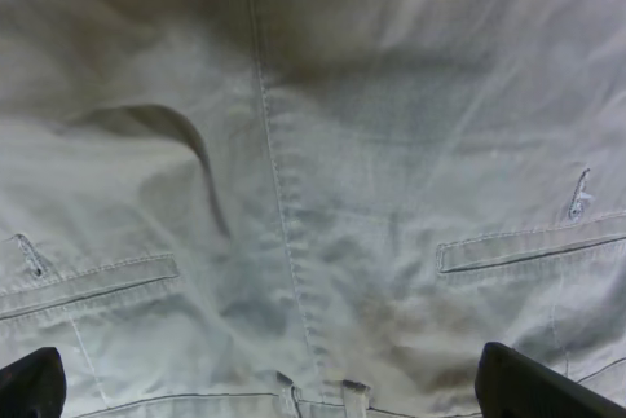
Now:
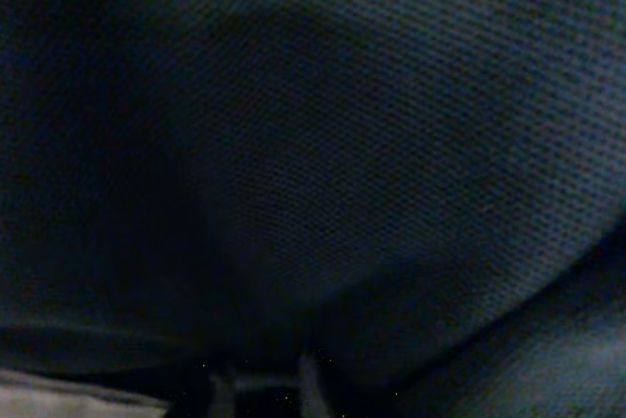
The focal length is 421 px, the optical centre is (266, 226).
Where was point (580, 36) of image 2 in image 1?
out of view
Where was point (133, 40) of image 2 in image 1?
out of view
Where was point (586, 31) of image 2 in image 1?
out of view
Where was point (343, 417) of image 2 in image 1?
on the gripper
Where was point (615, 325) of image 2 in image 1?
out of view
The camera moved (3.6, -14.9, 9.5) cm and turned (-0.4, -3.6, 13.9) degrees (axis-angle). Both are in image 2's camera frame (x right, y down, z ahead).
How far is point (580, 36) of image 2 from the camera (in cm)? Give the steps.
In image 1: out of view, so can't triangulate
Estimated depth: about 5.4 cm
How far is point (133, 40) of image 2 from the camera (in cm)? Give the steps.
In image 1: out of view, so can't triangulate
Estimated depth: about 7.0 cm
